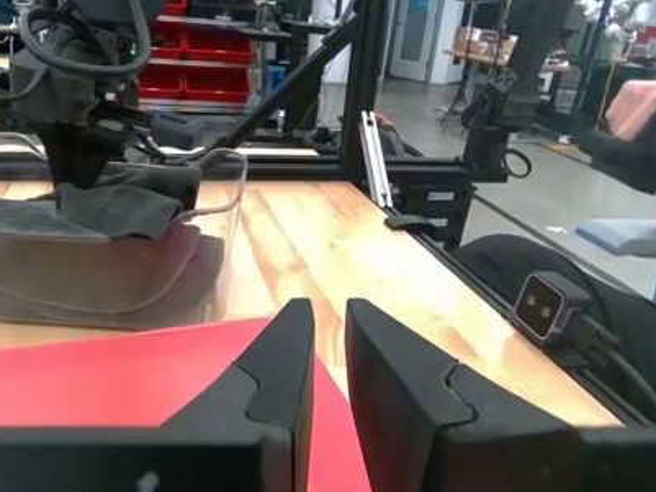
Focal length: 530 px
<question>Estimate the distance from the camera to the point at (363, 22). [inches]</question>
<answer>28.7</answer>
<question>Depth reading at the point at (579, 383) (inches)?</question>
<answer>16.4</answer>
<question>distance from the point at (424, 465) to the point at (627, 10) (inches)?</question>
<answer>186.4</answer>
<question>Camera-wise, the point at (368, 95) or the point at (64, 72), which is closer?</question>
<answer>point at (64, 72)</answer>
